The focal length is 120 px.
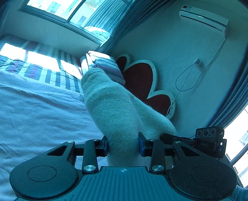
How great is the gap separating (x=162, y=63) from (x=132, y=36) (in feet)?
2.608

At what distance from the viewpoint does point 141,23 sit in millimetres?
1626

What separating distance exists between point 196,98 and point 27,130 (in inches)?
54.05

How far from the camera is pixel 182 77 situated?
123.6cm

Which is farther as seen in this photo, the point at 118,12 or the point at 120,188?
the point at 118,12

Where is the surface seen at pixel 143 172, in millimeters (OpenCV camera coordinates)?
(12, 40, 63)

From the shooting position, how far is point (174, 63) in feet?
4.333

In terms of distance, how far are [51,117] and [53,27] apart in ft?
5.355

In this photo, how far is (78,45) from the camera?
1.538m

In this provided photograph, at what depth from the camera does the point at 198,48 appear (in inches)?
43.99

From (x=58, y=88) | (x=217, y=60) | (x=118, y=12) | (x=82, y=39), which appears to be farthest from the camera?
(x=118, y=12)

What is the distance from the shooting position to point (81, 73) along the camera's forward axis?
135.2cm

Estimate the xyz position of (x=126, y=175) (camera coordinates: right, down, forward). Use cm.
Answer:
(0.1, 4.0, 6.1)

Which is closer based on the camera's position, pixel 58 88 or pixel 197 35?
pixel 58 88

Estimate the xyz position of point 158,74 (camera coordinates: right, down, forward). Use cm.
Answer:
(46.3, -44.8, 147.1)

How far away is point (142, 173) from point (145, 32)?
216.9 centimetres

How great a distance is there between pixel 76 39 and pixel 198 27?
5.994 ft

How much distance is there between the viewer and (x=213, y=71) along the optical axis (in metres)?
0.981

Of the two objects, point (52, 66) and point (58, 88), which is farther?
point (52, 66)

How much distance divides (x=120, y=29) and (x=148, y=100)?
1238 millimetres

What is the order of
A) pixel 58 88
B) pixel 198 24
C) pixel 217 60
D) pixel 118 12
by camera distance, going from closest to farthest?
pixel 58 88
pixel 217 60
pixel 198 24
pixel 118 12

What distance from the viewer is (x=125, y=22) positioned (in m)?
1.492

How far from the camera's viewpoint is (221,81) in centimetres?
91.7
